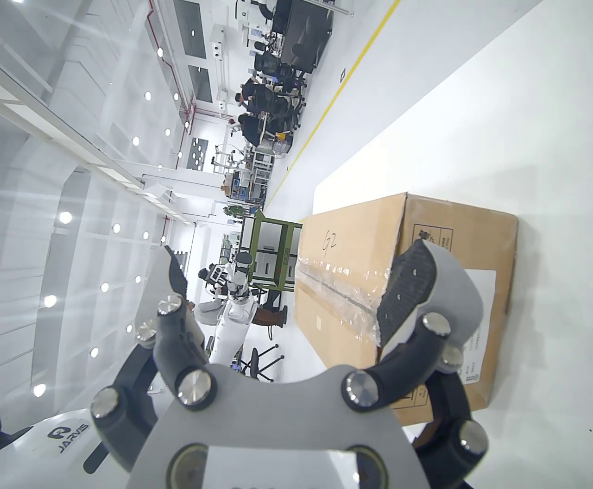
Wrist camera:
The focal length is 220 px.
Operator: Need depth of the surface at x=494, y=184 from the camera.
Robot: 274 millimeters.
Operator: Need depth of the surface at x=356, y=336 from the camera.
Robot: 256 millimeters.
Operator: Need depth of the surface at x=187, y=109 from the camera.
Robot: 6022 millimeters.
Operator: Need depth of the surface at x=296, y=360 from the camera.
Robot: 2636 millimeters.
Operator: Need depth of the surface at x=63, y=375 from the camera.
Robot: 3645 millimeters.
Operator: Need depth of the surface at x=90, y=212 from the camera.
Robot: 4392 millimeters.
